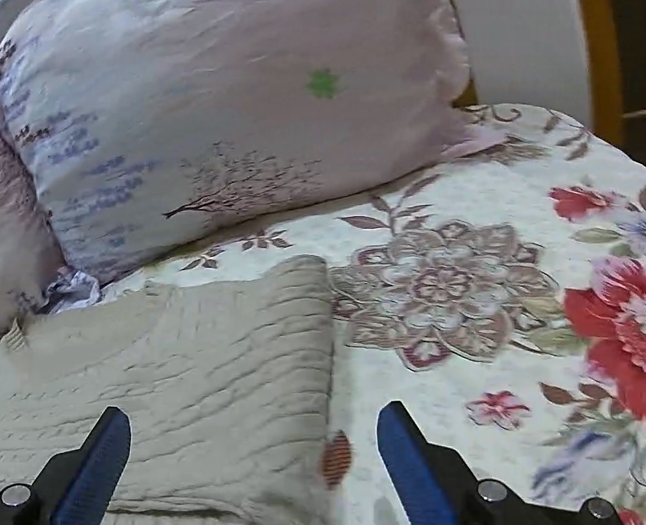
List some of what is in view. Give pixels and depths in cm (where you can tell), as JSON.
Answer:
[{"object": "beige cable-knit garment", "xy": [189, 384]}, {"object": "floral bedspread", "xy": [589, 337], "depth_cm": 17.2}]

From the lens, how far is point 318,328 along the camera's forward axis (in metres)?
0.224

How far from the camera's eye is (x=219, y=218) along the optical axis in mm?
346

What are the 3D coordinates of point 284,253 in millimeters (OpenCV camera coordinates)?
(-29, -7, 307)

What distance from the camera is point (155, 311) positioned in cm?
29.4

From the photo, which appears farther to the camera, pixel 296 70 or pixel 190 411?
pixel 296 70

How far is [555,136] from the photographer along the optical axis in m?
0.349

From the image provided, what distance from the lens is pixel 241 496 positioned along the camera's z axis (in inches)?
5.90

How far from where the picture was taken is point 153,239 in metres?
0.346

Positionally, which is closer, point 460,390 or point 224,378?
point 460,390

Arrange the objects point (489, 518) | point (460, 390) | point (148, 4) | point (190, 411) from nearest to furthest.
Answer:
point (489, 518), point (460, 390), point (190, 411), point (148, 4)

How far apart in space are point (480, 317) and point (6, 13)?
1.549 ft

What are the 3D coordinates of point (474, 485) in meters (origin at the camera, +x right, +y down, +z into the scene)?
(0.035, 0.047, 0.076)

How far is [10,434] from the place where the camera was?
0.225 m

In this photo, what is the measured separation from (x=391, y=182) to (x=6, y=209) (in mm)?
363

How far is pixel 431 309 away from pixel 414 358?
0.116 feet

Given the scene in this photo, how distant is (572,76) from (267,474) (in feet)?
1.625

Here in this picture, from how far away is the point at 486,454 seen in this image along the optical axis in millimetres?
145
